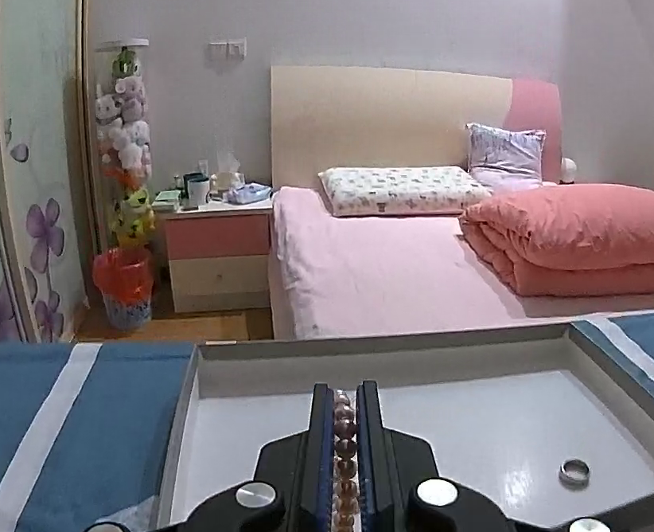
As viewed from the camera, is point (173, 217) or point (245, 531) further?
point (173, 217)

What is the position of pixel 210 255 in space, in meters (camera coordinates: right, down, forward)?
(-0.483, -0.045, 2.000)

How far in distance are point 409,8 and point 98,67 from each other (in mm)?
1454

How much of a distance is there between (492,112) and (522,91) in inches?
8.42

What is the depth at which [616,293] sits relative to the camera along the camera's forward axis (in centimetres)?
122.5

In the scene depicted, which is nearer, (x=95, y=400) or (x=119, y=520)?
(x=119, y=520)

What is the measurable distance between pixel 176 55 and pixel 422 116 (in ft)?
3.838

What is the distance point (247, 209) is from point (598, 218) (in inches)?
51.16

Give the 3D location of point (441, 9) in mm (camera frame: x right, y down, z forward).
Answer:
(541, -1240, 2103)

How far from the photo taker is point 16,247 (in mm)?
1361

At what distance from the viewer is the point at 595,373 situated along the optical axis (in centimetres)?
36.0

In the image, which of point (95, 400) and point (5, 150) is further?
point (5, 150)

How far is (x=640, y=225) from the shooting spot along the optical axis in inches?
46.86

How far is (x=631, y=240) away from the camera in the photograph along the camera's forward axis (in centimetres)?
117.4

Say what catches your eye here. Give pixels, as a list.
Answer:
- pink bead bracelet [344, 478]
- small silver ring [574, 471]

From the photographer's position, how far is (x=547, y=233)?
1.183 m

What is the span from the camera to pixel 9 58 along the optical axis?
49.70 inches

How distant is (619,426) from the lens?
1.019 feet
